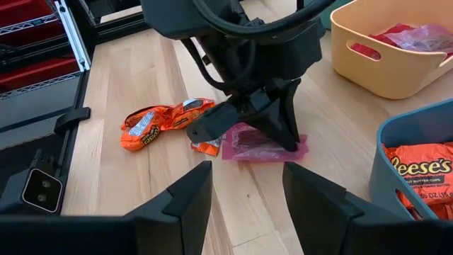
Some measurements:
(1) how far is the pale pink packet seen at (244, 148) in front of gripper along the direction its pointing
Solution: 16.1 cm
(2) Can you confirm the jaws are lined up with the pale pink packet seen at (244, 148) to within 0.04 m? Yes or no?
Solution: no
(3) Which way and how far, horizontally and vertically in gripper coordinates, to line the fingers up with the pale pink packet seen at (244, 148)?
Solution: right by 1.0 cm, down by 6.6 cm
